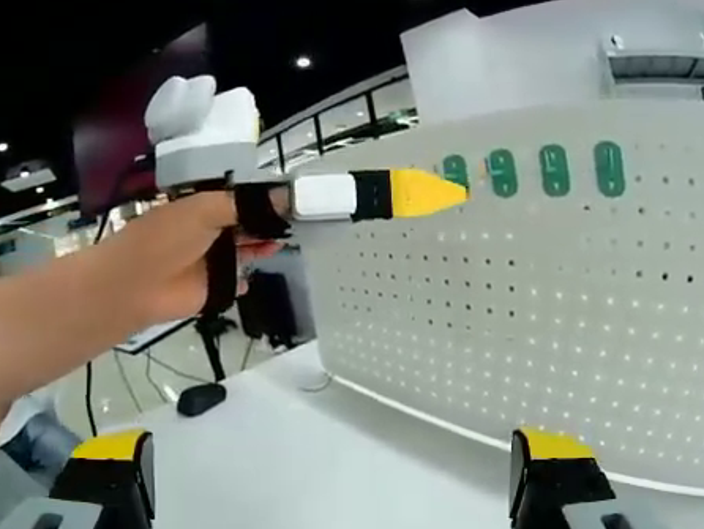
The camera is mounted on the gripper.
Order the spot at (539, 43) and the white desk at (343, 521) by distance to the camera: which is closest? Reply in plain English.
Weighing the spot at (539, 43) against the white desk at (343, 521) for camera distance, the nearer is the white desk at (343, 521).
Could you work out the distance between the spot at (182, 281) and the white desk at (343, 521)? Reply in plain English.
In the real scene, the spot at (182, 281) and the white desk at (343, 521) are separated by 287 millimetres, point to point.
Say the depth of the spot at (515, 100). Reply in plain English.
The camera's distance to the spot at (515, 100) comes out to 2210 millimetres.
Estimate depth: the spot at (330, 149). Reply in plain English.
The spot at (330, 149) lies at roughly 4547 millimetres from the camera.
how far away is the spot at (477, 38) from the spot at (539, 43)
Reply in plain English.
The distance of the spot at (539, 43) from the spot at (477, 38) is about 526 millimetres.
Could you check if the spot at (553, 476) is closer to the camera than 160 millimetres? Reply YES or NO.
YES
